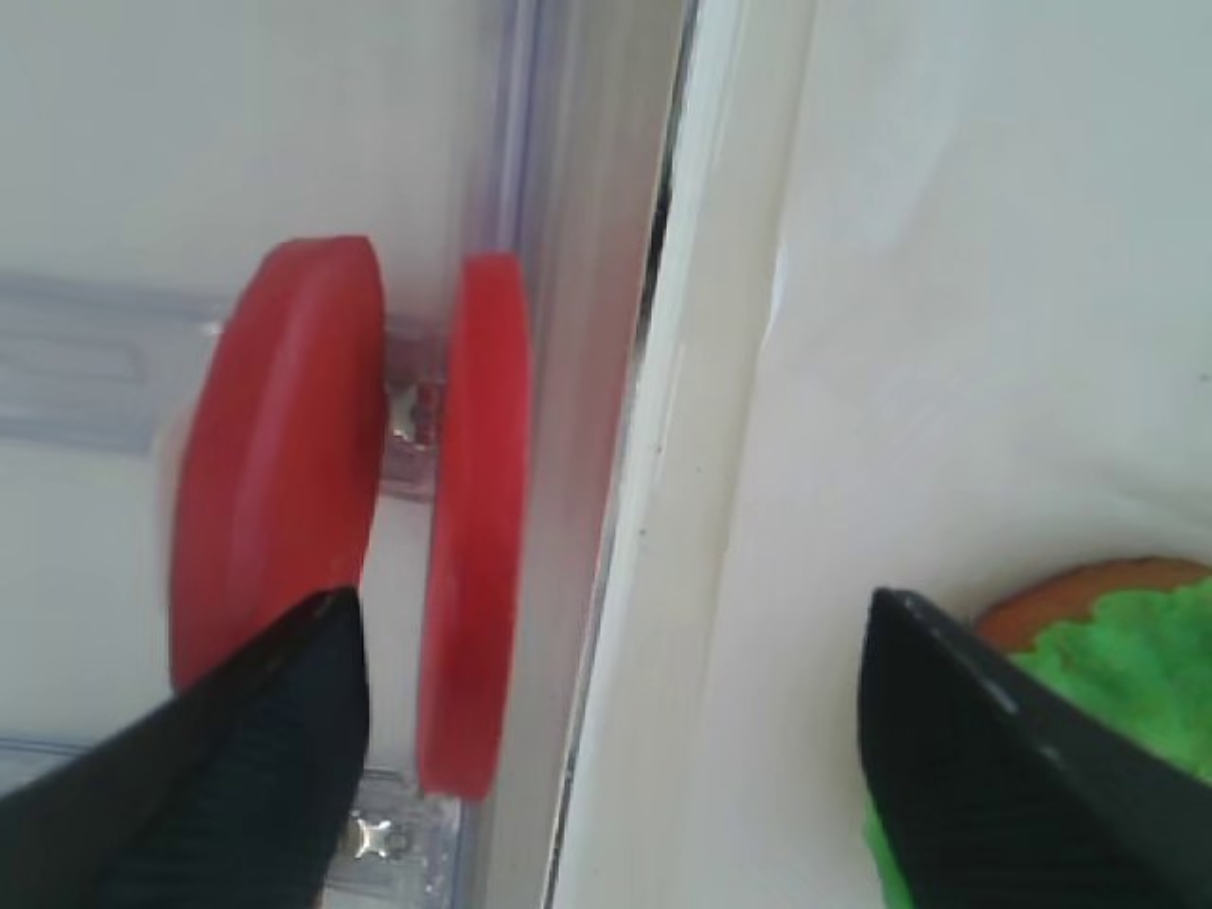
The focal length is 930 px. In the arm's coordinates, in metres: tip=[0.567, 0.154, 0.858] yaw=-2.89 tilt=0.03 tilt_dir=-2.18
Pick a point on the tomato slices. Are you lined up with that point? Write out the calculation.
Tomato slices: at (360, 512)
Where the gripper would land: (601, 423)
Error right in the picture ≈ -0.044 m
Error up in the picture ≈ -0.007 m
Picture right, in the arm's axes = (cos(yaw), sin(yaw)) = (cos(-2.89), sin(-2.89)) = (-0.969, -0.249)
Picture up, in the arm's axes = (-sin(yaw), cos(yaw)) = (0.249, -0.969)
Move = error right × picture right + error up × picture up = -0.044 × (-0.969, -0.249) + (-0.007) × (0.249, -0.969) = (0.041, 0.018) m
Target = tip + move = (0.567, 0.154) + (0.041, 0.018) = (0.608, 0.172) m
Distance to move = √(0.041² + 0.018²) = 0.045 m
Lined up (within 0.02 m)? 0.045 ≥ 0.02, so no
